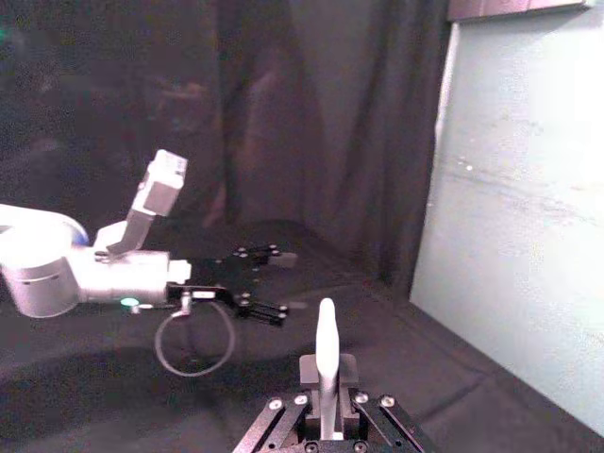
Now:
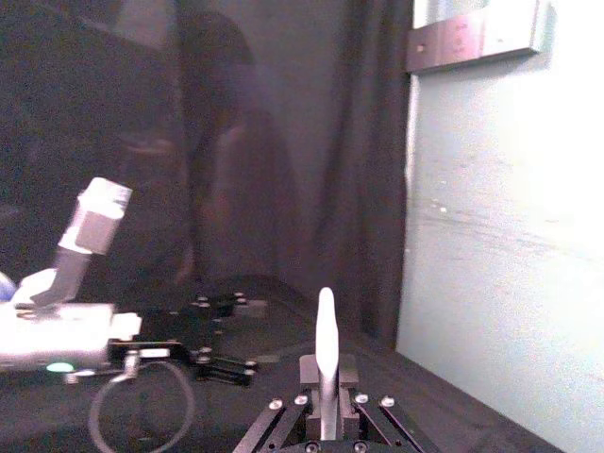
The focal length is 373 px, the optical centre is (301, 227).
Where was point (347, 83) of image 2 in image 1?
[384, 32]
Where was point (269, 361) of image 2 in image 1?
[299, 307]
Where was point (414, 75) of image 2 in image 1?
[456, 24]
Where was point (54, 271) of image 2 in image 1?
[123, 226]
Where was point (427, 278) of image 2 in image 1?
[446, 233]
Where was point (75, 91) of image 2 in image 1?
[116, 38]
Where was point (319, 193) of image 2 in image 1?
[348, 145]
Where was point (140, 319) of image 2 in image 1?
[190, 265]
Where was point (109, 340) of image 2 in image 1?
[168, 283]
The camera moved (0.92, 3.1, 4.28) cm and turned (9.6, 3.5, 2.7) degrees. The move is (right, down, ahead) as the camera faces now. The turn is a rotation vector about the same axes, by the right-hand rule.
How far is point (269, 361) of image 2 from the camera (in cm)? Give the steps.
Same point in image 1: (299, 307)
Lens distortion: small
Without the rotation = (299, 307) rotated by (-9.6, -3.5, -2.7) degrees = (281, 376)
Parallax in y = 376 - 361 = 15 px
Pixels from centre = 376 - 227 = 149 px
Depth = (focal length · move down - pixels from centre · move ahead) / parallax = (373 · 3.1 - 149 · 4.28) / 15 = (1156.3 - 637.72) / 15 = 518.58 / 15 = 34.6 cm
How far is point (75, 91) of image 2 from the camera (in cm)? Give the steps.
Same point in image 1: (116, 38)
Lens distortion: small
Without the rotation = (116, 38) rotated by (-9.6, -3.5, -2.7) degrees = (93, 115)
Parallax in y = 115 - 91 = 24 px
Pixels from centre = 115 - 227 = -112 px
Depth = (focal length · move down - pixels from centre · move ahead) / parallax = (373 · 3.1 - (-112) · 4.28) / 24 = (1156.3 - (-479.36)) / 24 = 1635.66 / 24 = 68.2 cm
